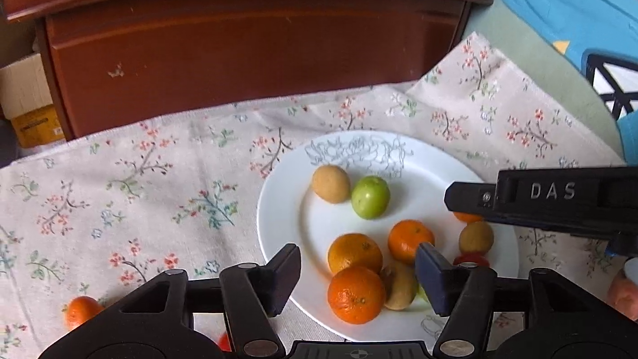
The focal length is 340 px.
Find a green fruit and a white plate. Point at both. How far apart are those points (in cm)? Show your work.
Green fruit: pixel (371, 197), depth ≈ 23.9 cm
White plate: pixel (288, 201), depth ≈ 24.2 cm
Gap in the image plane ≈ 6.1 cm
Depth gap = 24.2 − 23.9 = 0.3 cm
Distance = √(gap in the image plane² + depth gap²) = √(6.1² + 0.3²) = 6.1 cm
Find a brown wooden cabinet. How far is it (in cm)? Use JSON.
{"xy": [252, 39], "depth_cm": 27.2}
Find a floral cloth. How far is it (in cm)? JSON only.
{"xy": [135, 183], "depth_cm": 23.0}
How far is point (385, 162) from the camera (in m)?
0.305
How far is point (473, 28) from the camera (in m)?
0.386
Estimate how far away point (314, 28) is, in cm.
29.4
